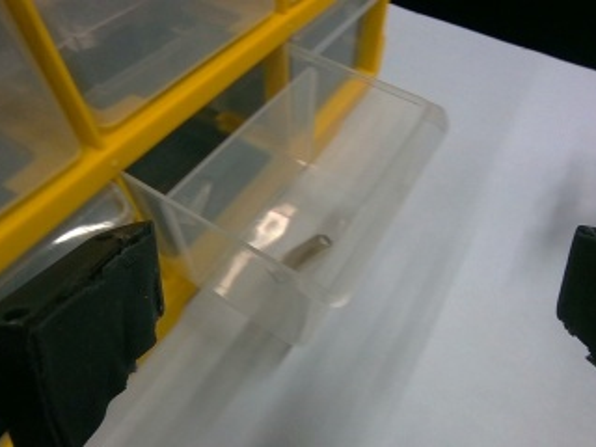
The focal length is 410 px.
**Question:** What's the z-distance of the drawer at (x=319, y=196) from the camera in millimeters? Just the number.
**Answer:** 292

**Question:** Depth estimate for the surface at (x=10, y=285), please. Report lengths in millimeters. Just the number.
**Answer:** 136

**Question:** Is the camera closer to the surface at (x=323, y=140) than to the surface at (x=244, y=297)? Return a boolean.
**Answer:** False

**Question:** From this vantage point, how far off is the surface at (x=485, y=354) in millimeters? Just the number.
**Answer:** 225

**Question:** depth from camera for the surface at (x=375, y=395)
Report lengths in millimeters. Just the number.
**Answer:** 212

